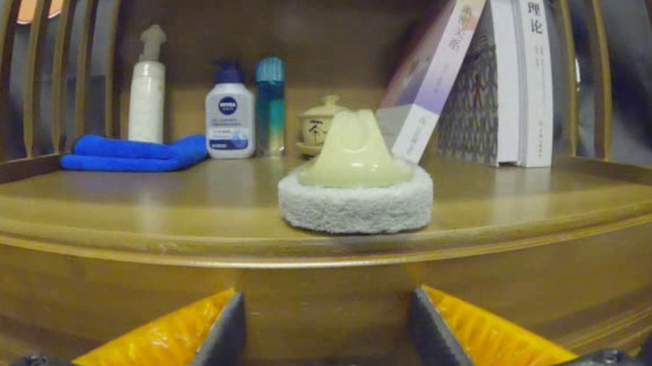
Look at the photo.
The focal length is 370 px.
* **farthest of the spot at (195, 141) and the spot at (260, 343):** the spot at (195, 141)
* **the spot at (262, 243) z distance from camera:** 14.6cm
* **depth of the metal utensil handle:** not in view
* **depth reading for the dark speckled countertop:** dark speckled countertop not visible
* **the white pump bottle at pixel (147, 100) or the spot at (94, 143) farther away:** the white pump bottle at pixel (147, 100)
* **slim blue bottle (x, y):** (269, 105)
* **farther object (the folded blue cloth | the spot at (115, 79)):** the spot at (115, 79)
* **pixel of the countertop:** (97, 203)
